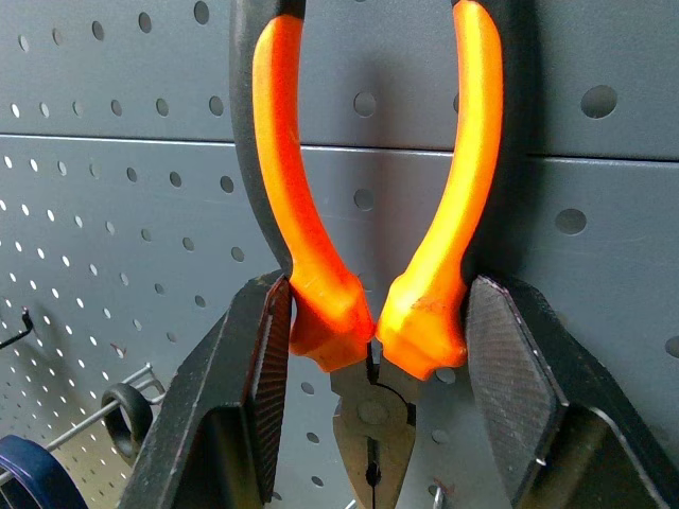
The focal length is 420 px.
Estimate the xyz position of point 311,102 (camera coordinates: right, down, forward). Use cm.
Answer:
(-0.6, -3.9, 10.7)

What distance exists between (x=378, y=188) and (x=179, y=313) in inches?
4.04

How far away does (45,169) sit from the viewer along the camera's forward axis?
17.5cm

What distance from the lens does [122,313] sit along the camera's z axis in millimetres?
188

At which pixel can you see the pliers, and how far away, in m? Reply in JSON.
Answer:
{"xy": [415, 317], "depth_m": 0.084}

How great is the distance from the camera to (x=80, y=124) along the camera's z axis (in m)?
0.153

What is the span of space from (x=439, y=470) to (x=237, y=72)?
128 millimetres

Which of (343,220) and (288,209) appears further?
(343,220)

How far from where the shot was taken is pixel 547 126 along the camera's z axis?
0.082 meters

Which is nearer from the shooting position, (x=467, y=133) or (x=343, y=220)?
(x=467, y=133)

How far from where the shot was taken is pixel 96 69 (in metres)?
0.138

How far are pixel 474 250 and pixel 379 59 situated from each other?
4.8 centimetres

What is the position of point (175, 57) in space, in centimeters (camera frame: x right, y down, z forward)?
(-4.6, -5.7, 12.1)

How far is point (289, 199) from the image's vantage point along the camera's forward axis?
0.265ft

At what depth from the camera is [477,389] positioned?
8.6cm

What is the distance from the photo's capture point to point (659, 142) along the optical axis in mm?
77

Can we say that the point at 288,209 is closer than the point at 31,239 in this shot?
Yes
